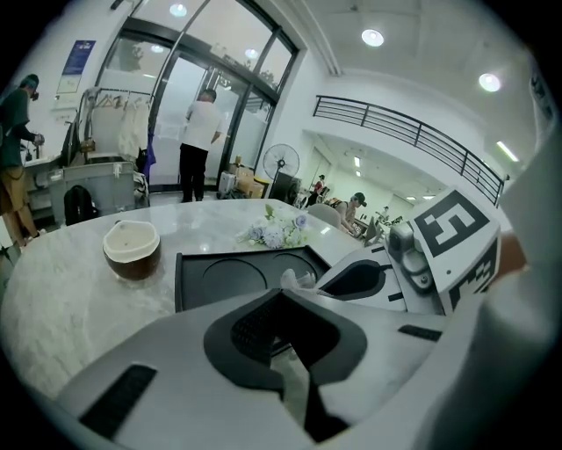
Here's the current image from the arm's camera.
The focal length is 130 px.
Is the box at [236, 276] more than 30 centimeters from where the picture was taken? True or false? false
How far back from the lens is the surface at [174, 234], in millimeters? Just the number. 276
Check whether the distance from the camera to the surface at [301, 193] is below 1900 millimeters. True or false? false
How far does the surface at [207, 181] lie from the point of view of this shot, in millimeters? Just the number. 2556
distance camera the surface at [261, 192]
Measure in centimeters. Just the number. 279.2
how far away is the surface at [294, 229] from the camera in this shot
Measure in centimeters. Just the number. 34.6
